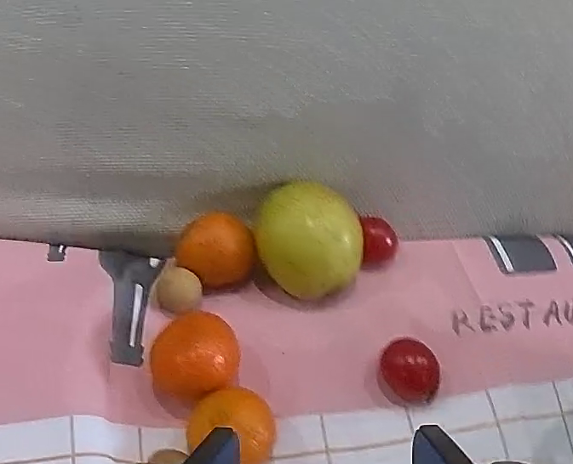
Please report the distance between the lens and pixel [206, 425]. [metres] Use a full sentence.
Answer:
The depth of pixel [206, 425] is 0.291 metres.
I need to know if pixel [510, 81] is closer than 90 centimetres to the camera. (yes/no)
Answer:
yes
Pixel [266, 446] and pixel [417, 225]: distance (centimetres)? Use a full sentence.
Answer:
A straight line from pixel [266, 446] to pixel [417, 225] would be 19.3 centimetres long.
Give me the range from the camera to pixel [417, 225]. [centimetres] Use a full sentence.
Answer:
The estimated depth of pixel [417, 225] from the camera is 41.9 centimetres.
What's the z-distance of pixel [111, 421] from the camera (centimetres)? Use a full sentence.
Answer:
Pixel [111, 421] sits 30.4 centimetres from the camera.
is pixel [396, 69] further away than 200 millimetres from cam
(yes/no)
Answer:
yes
